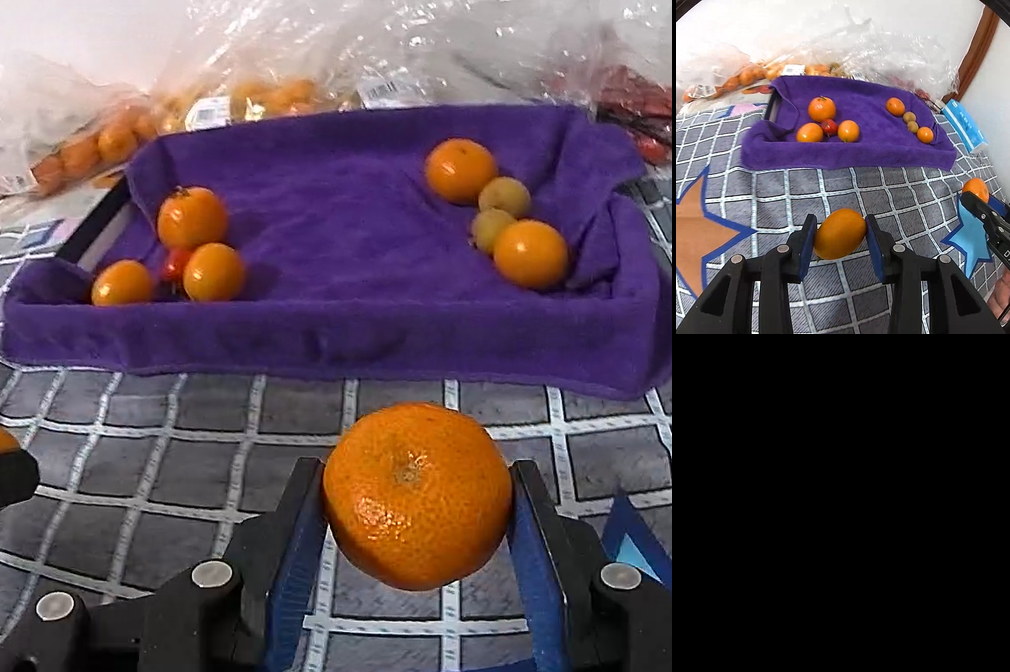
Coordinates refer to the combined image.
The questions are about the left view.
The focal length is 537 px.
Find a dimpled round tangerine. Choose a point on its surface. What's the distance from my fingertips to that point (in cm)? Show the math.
Where the fingertips would meet: pixel (421, 486), depth ≈ 12.9 cm
Dimpled round tangerine: pixel (418, 497), depth ≈ 9.8 cm
Forward = object depth - fingertip depth = 9.8 - 12.9 = -3.1 cm
Right of the fingertips ≈ -0.1 cm
Down from the fingertips ≈ -0.7 cm
Straight-line distance = √(forward² + right² + down²) = √((-3.1)² + (-0.1)² + (-0.7)²) = 3.2 cm
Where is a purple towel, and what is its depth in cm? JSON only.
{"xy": [338, 339], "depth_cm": 21.6}
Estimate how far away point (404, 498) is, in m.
0.10
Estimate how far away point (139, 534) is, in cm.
18.2
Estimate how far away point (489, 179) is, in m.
0.30
